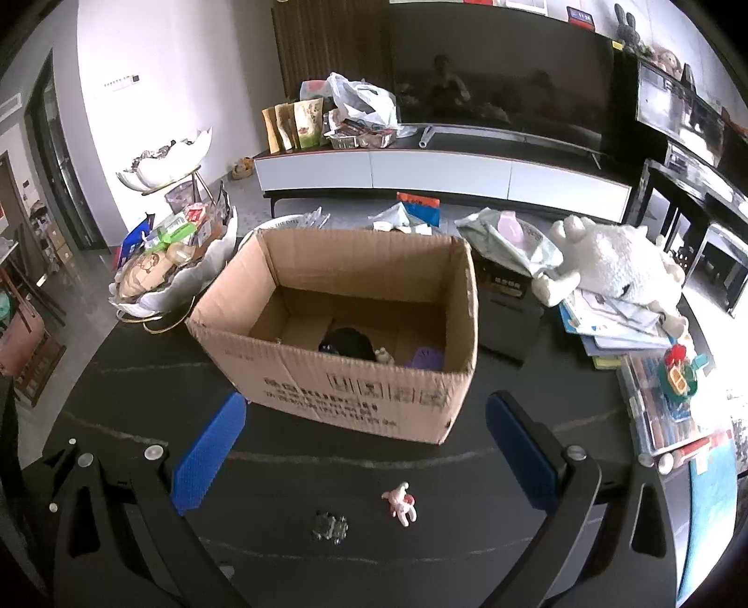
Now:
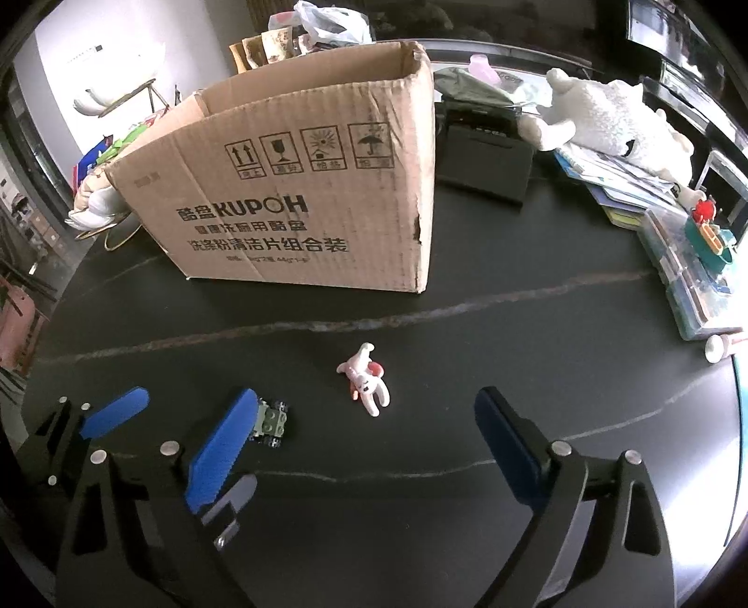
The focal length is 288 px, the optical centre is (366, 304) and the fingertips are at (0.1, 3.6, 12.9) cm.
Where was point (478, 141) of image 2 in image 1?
[498, 304]
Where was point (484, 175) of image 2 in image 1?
[498, 336]
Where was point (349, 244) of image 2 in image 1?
[399, 424]
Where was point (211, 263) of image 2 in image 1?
[278, 403]
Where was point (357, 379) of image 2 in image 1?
[397, 505]
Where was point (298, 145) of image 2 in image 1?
[384, 389]
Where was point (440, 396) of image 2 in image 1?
[449, 514]
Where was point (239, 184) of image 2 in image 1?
[329, 389]
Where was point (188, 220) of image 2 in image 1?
[271, 385]
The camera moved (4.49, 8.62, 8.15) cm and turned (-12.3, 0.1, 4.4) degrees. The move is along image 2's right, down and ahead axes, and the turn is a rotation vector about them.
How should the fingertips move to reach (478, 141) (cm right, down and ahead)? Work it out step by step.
Same point in image 1: (498, 304)
Lens distortion: too large to triangulate
Depth ≈ 25.3 cm
Right of the camera ≈ 11.9 cm
Down from the camera ≈ -17.2 cm
From the fingertips = (right, down, depth) - fingertips = (11.9, -17.2, 25.3) - (0.1, 3.6, 12.9) = (11.8, -20.8, 12.4) cm
Is that point where the fingertips would close? no
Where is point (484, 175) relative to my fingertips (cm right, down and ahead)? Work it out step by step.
Same point in image 1: (498, 336)
Lens distortion: too large to triangulate
Depth ≈ 25.3 cm
Right of the camera ≈ 12.0 cm
Down from the camera ≈ -13.1 cm
From the fingertips = (right, down, depth) - fingertips = (12.0, -13.1, 25.3) - (0.1, 3.6, 12.9) = (11.9, -16.7, 12.4) cm
Is that point where the fingertips would close? no
